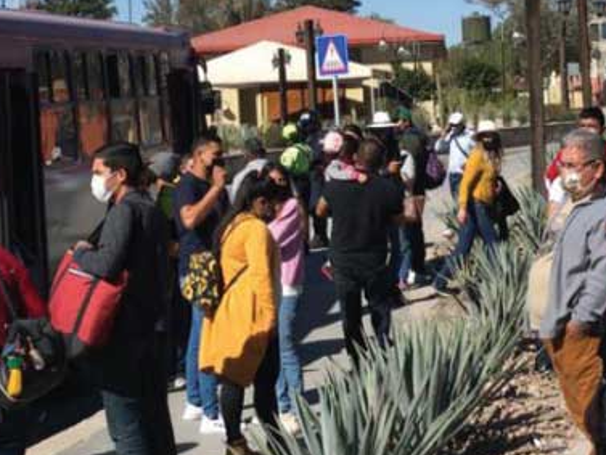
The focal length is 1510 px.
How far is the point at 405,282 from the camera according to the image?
50.4ft

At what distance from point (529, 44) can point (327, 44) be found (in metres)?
5.94

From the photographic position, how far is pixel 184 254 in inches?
392

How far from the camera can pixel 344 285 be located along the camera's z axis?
989 cm

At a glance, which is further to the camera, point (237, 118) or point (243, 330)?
point (237, 118)

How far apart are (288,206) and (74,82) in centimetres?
434

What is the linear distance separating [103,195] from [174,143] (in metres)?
8.68

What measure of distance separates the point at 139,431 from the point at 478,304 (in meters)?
4.28

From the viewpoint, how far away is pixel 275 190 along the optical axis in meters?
8.19

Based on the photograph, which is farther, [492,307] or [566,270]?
[492,307]

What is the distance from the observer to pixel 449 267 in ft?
43.9

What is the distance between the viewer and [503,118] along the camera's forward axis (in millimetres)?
48179

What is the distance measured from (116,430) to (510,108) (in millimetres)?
43516

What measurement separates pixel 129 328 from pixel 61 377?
58 cm

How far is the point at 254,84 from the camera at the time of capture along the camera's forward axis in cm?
3964

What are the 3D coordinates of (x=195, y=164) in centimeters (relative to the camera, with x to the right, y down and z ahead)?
(-69, -41, 979)

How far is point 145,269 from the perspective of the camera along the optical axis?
6.42 m

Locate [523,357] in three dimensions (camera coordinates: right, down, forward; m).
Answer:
(1.50, 0.89, 10.31)

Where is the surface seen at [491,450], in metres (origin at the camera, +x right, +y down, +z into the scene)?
(0.99, 1.17, 7.95)

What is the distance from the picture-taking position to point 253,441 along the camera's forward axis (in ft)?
21.9

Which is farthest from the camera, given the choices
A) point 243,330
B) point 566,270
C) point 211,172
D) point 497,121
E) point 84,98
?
point 497,121

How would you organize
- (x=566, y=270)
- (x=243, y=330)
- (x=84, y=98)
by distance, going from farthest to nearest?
(x=84, y=98) → (x=243, y=330) → (x=566, y=270)

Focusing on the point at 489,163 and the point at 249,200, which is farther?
the point at 489,163
